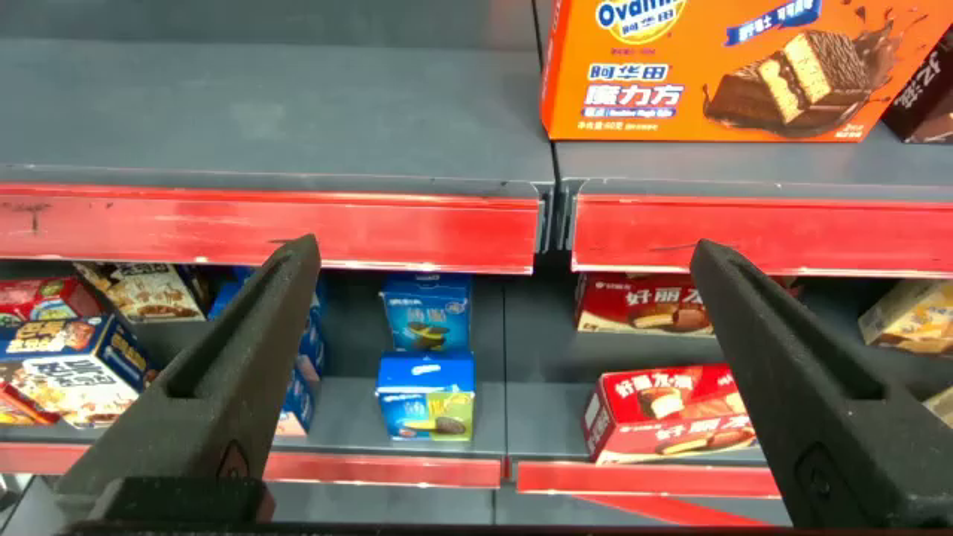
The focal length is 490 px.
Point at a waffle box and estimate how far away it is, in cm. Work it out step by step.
Pixel: (670, 69)
Edges: (544, 70), (915, 70)
Size in the image = 915 - 544 = 371 px
Actual size ≈ 17.7 cm
Distance = focal length * actual size / size in the image = 490 * 17.7 / 371 = 23.4 cm
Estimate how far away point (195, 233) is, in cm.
25.5
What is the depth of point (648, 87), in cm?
24.5
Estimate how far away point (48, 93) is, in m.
0.294
